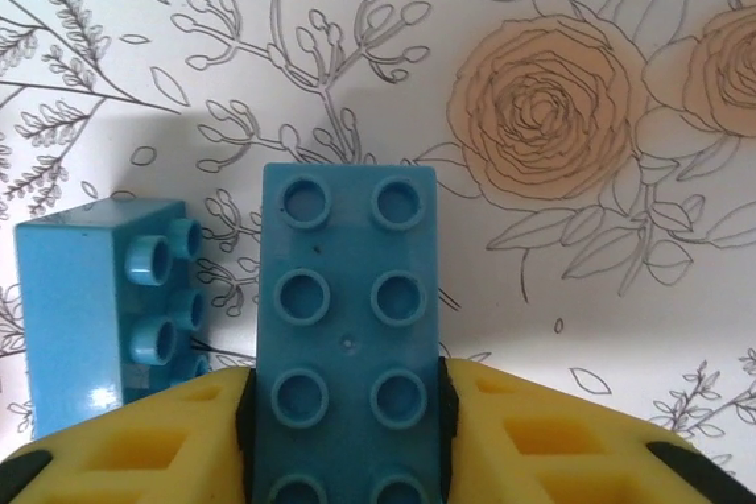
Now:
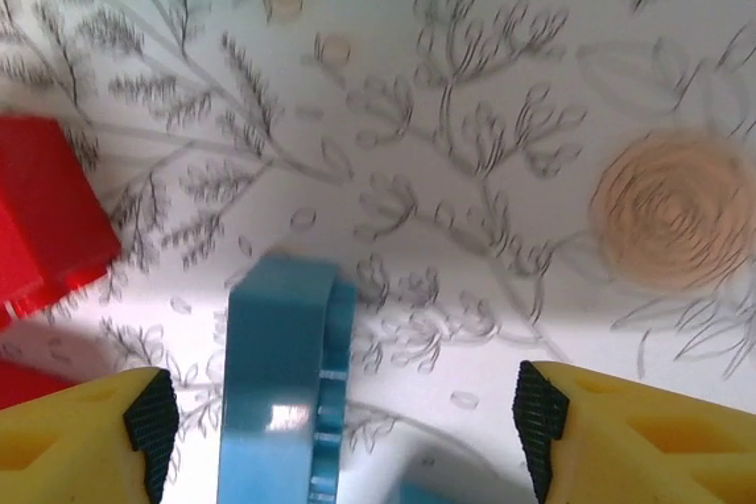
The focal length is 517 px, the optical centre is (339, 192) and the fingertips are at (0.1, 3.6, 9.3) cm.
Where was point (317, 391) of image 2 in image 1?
[119, 330]
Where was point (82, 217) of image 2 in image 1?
out of view
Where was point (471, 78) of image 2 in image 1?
out of view
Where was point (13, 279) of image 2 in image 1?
out of view
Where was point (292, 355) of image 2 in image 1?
[87, 294]
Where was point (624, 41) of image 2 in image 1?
out of view
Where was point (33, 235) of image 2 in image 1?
out of view
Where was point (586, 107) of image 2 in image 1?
[430, 0]
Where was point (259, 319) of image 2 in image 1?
[47, 257]
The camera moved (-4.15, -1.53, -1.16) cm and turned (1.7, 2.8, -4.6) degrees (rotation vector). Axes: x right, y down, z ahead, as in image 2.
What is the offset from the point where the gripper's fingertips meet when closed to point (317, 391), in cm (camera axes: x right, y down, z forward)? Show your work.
Same point in image 1: (119, 330)
Lens distortion: small
Corrected for the turn = (119, 330) rotated by (-1.7, -2.8, 4.6) degrees = (75, 330)
Shift in x = 75 - 317 = -242 px
Pixels from centre = 75 - 339 = -264 px
Depth = (focal length × move right - pixels from centre × move ahead) / shift = (517 × (-4.15) - (-264) × (-1.16)) / (-242) = (-2145.55 - 306.24) / (-242) = -2451.79 / (-242) = 10.1 cm
Right of the camera = (x - centre x) × depth / focal length = (317 - 339) × 10.1 / 517 = -0.4 cm
Down from the camera = (y - centre y) × depth / focal length = (391 - 192) × 10.1 / 517 = 3.9 cm
Offset = (right, down, depth) - fingertips = (-0.4, 3.9, 10.1) - (0.1, 3.6, 9.3) = (-0.5, 0.3, 0.8) cm
Between the fingers? maybe
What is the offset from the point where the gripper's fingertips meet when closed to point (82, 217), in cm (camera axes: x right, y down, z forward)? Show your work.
Same point in image 1: out of view, so can't triangulate
Depth ≈ 12.3 cm
Right of the camera = (x - centre x) × depth / focal length = (82 - 339) × 12.3 / 517 = -6.1 cm
Down from the camera = (y - centre y) × depth / focal length = (217 - 192) × 12.3 / 517 = 0.6 cm
Offset = (right, down, depth) - fingertips = (-6.1, 0.6, 12.3) - (0.1, 3.6, 9.3) = (-6.2, -3.0, 3.0) cm
Between the fingers? no
